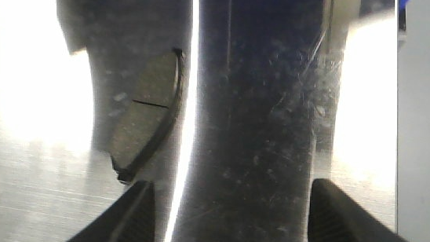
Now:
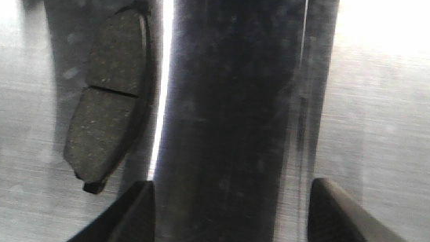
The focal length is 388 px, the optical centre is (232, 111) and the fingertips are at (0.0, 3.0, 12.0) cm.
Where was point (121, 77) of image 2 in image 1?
[158, 94]
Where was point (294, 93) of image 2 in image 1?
[283, 109]
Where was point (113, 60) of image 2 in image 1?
[153, 83]
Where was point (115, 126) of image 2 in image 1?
[149, 127]
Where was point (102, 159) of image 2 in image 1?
[136, 150]
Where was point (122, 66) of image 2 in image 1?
[159, 87]
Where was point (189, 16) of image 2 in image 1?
[210, 59]
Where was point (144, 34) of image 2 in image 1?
[177, 67]
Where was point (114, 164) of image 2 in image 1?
[144, 158]
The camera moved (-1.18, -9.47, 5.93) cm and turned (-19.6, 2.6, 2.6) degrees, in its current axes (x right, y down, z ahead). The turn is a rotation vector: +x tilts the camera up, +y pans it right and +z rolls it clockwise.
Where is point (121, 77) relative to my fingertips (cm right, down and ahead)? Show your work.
Match in image 1: (158, 94)
Lens distortion: small
Corrected for the turn = (158, 94) rotated by (19.6, -2.6, -2.6) degrees = (129, -43)
Parallax in y = -43 - 77 = -120 px
Pixels from centre = -43 - 111 = -154 px
Depth = (focal length * move down - pixels from centre * move ahead) / parallax = (388 * (-9.47) - (-154) * 5.93) / (-120) = (-3674.36 - (-913.22)) / (-120) = -2761.14 / (-120) = 23.0 cm
Right of the camera = (x - centre x) * depth / focal length = (121 - 232) * 23.0 / 388 = -6.6 cm
Down from the camera = (y - centre y) * depth / focal length = (77 - 111) * 23.0 / 388 = -2.0 cm
Offset = (right, down, depth) - fingertips = (-6.6, -2.0, 23.0) - (0.0, 3.0, 12.0) = (-6.6, -5.0, 11.0) cm
Between the fingers? no
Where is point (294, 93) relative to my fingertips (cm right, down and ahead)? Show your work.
Match in image 1: (283, 109)
Lens distortion: small
Corrected for the turn = (283, 109) rotated by (19.6, -2.6, -2.6) degrees = (264, -31)
Parallax in y = -31 - 93 = -124 px
Pixels from centre = -31 - 111 = -142 px
Depth = (focal length * move down - pixels from centre * move ahead) / parallax = (388 * (-9.47) - (-142) * 5.93) / (-124) = (-3674.36 - (-842.06)) / (-124) = -2832.3 / (-124) = 22.8 cm
Right of the camera = (x - centre x) * depth / focal length = (294 - 232) * 22.8 / 388 = 3.6 cm
Down from the camera = (y - centre y) * depth / focal length = (93 - 111) * 22.8 / 388 = -1.1 cm
Offset = (right, down, depth) - fingertips = (3.6, -1.1, 22.8) - (0.0, 3.0, 12.0) = (3.6, -4.1, 10.8) cm
Between the fingers? no
